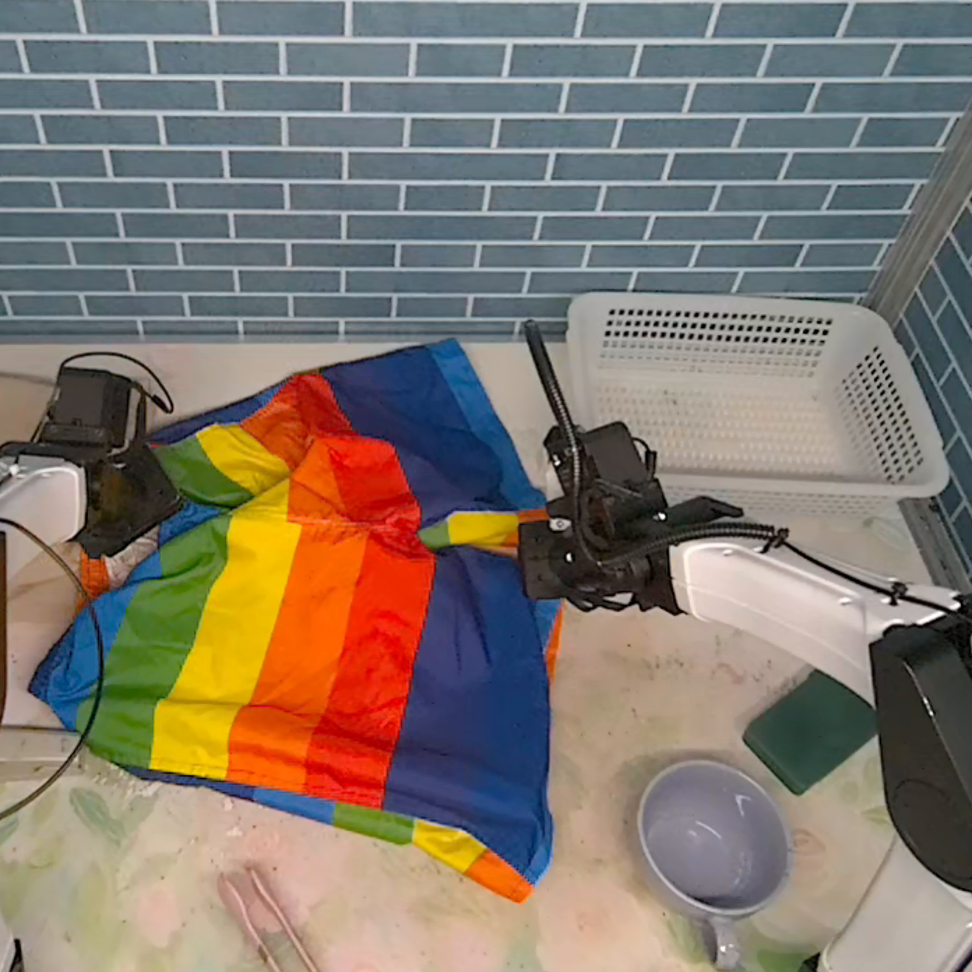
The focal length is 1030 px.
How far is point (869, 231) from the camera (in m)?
1.16
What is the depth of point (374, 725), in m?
0.91
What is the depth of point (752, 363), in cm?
117.8
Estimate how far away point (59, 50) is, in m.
0.99
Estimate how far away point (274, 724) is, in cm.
89.1
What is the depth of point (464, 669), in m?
0.95
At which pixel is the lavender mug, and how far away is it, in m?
(714, 835), 0.861 m
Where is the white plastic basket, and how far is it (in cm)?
(779, 402), 119.4 cm
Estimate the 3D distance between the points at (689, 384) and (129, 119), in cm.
69.0
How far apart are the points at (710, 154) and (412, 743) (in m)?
0.68
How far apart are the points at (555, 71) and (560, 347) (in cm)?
28.1
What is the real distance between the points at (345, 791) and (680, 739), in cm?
30.8
